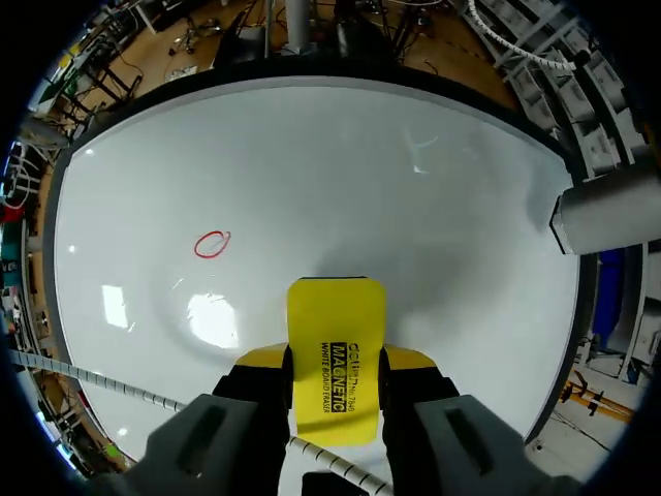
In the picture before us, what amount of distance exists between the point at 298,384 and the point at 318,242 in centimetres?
9.5

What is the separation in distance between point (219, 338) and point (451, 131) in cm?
27.3

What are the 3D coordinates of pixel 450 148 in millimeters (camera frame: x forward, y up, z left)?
(162, 96, -105)

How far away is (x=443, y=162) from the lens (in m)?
0.161

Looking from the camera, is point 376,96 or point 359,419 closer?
point 359,419

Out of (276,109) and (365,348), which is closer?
(365,348)

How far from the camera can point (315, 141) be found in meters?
0.153

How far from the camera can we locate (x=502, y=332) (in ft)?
0.545

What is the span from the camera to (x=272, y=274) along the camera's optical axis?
149 mm

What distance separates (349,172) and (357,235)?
4.8 centimetres

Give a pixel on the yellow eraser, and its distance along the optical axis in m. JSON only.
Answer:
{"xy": [335, 341], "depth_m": 0.092}

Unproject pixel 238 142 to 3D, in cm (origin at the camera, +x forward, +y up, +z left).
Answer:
(14.7, 9.0, 7.9)

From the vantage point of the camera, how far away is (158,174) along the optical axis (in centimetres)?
14.1

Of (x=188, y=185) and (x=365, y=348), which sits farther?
(x=188, y=185)

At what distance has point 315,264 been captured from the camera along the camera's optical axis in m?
0.152

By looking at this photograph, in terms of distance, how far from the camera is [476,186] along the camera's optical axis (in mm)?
164

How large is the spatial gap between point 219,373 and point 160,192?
6.50 inches

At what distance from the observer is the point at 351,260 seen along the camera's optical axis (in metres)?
0.154

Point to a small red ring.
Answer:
[211, 244]
